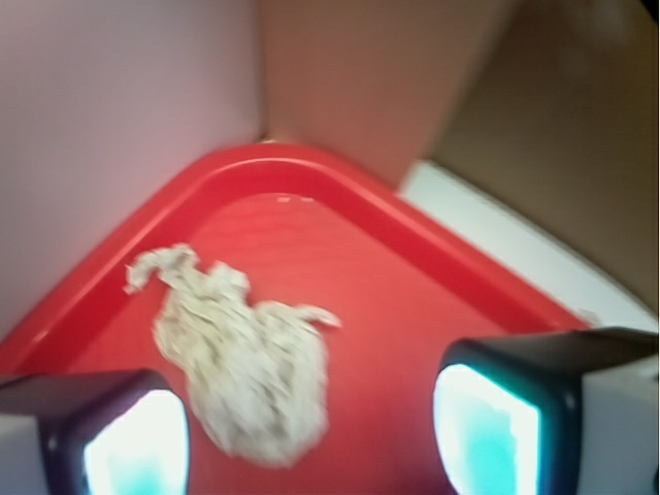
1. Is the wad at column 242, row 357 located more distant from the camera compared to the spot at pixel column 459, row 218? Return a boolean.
False
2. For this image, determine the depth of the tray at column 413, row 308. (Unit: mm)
Around 159 mm.
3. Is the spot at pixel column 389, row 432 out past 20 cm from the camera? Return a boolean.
False
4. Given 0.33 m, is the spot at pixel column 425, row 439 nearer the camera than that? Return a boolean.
True
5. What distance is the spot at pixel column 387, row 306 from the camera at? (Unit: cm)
Around 15.8 cm.
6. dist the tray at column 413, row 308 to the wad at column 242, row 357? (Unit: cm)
Around 8.0 cm.
